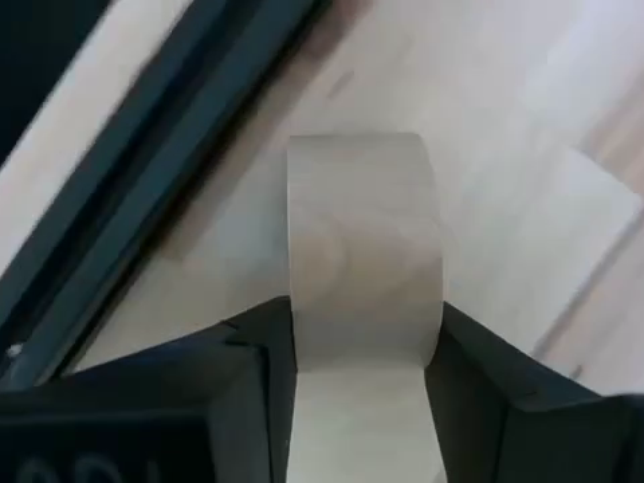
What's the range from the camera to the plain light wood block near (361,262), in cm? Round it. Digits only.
9

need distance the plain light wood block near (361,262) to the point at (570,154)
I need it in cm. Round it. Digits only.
6

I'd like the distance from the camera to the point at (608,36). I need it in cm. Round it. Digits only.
10

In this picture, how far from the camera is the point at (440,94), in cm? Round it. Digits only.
10

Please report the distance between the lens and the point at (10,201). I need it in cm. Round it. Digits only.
10

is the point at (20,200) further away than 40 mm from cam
Yes.

